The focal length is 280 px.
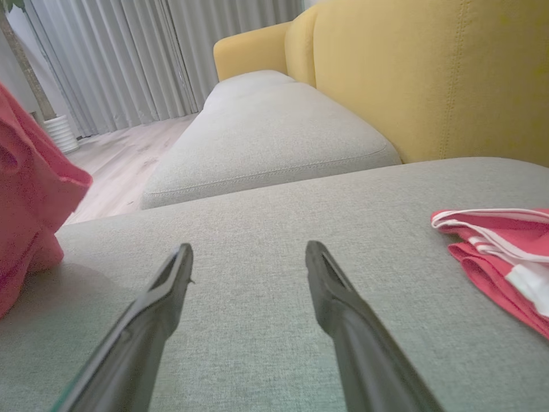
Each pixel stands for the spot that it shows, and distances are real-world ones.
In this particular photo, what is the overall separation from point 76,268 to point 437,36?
1.960 feet

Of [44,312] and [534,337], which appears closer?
[534,337]

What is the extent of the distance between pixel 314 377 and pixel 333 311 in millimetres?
99

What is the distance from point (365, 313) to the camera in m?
0.073

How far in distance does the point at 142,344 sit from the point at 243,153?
1.840 ft

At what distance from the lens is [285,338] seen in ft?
0.569

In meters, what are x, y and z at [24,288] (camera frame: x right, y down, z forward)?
(-0.252, 0.082, 0.250)

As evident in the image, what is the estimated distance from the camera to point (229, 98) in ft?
4.169

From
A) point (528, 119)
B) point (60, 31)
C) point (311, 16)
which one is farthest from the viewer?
point (60, 31)

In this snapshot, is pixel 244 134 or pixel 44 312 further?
pixel 244 134

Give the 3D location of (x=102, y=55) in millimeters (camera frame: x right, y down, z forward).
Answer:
(-1984, -1745, 3162)

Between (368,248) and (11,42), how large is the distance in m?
3.842

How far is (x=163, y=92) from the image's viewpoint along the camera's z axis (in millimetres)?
3407

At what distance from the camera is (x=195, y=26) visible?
10.377ft

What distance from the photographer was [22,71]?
2645 millimetres

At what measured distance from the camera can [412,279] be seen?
0.674 feet

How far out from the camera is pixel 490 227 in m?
0.225

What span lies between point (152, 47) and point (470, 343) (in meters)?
3.872

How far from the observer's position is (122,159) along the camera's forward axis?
7.153 ft

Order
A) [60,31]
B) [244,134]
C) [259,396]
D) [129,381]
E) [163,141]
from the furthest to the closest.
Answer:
[60,31], [163,141], [244,134], [259,396], [129,381]

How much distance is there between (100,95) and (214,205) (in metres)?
3.852

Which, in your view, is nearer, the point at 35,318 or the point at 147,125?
the point at 35,318

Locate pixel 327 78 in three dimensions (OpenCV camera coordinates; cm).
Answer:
(20.9, -51.2, 120.0)
